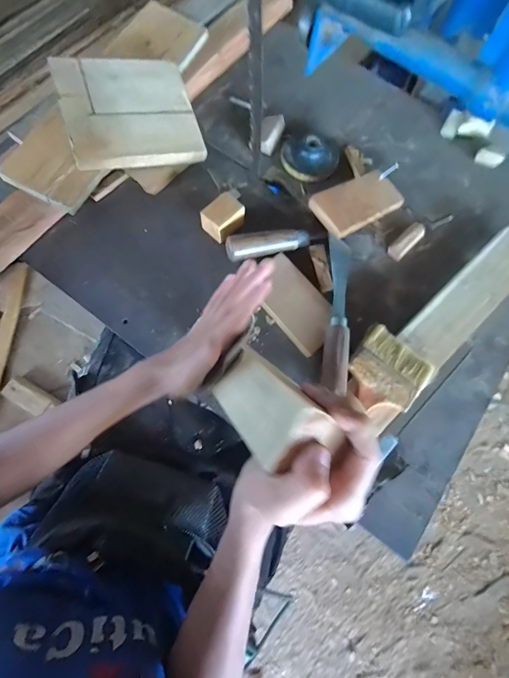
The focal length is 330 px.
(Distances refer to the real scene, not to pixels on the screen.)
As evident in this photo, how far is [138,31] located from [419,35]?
47.4cm

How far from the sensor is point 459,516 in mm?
1111

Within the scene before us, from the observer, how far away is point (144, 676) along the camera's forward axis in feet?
0.733

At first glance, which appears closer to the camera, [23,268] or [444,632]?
[444,632]

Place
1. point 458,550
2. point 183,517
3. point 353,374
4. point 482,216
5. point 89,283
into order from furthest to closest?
point 458,550 → point 482,216 → point 89,283 → point 353,374 → point 183,517

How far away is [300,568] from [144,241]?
1058 millimetres

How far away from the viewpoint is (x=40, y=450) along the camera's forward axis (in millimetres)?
296

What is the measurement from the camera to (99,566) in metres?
0.276

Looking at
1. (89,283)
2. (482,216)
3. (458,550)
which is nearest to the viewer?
(89,283)

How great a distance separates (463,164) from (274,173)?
1.054 feet

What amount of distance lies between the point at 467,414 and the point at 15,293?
1.400m

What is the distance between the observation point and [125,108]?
44.7 centimetres

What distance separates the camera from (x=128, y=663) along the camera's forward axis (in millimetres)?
231

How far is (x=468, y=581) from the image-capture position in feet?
3.470

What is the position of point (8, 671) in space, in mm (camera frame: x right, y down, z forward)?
(-153, 207, 203)

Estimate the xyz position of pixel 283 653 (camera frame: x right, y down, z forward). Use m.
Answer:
(0.084, 0.915, 0.949)

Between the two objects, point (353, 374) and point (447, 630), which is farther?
point (447, 630)

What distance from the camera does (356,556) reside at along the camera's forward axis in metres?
1.050

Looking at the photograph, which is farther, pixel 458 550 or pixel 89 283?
pixel 458 550

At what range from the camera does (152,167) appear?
475 mm

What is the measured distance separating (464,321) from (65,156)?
1.913 feet

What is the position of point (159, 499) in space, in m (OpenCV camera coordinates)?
(-0.092, 0.155, 0.315)

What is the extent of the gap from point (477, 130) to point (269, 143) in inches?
13.90
